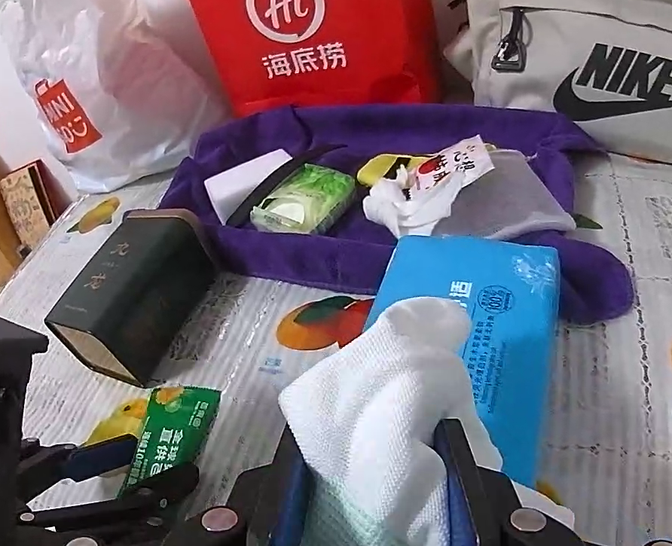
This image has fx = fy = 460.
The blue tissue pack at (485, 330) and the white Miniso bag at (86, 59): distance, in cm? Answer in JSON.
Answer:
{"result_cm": 47.6}
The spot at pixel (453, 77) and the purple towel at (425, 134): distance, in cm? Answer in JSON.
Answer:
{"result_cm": 13.5}
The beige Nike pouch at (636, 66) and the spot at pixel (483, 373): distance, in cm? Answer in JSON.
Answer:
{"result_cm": 31.3}
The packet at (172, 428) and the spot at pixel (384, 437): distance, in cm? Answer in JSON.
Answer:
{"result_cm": 20.8}
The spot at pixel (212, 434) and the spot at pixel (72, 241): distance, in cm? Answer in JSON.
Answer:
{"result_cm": 37.6}
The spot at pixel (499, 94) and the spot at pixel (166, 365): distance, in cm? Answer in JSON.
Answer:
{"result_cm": 36.5}
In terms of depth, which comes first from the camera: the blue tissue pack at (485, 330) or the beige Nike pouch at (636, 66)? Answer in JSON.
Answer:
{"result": "blue tissue pack"}
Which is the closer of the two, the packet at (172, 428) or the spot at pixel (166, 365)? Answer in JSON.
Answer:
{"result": "packet at (172, 428)"}
